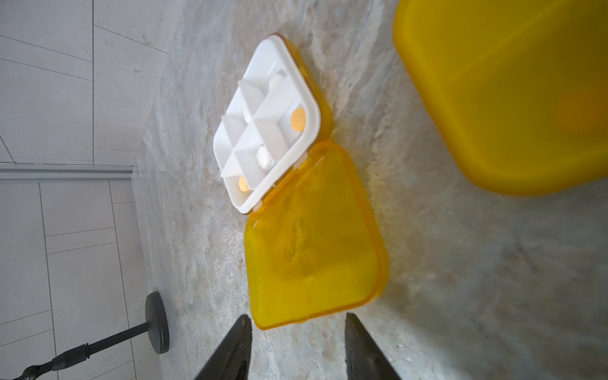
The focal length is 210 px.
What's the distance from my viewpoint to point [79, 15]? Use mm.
234 mm

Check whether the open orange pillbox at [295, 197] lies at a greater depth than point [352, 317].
yes

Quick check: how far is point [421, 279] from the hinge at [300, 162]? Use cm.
7.9 cm

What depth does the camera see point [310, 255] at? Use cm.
13.3 cm

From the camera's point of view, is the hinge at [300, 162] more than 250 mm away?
no

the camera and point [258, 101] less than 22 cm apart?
yes

